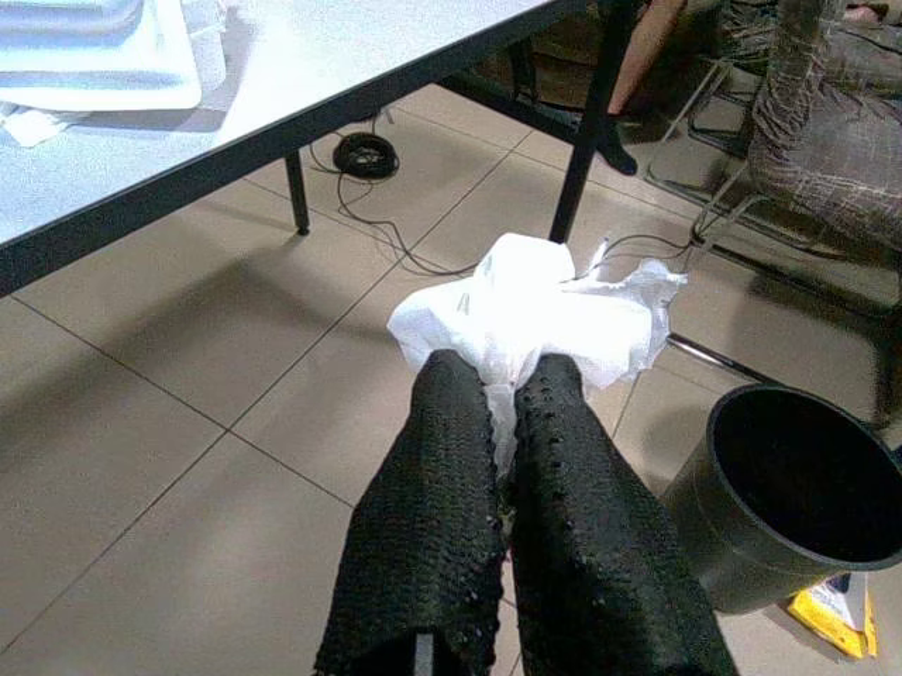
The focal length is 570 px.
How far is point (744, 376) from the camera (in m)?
1.07
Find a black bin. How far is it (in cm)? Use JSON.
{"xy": [750, 534], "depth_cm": 64.1}
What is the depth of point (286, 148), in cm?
23.9
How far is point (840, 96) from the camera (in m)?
1.01
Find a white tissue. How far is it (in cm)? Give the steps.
Pixel: (522, 309)
Opposite edges: (492, 247), (597, 388)
Size in the image = √((597 - 492)² + (388 - 247)²) = 176 px
True size ≈ 3.0 cm
Distance from the camera = focal length · true size / size in the image = 570 · 3.0 / 176 = 9.7 cm
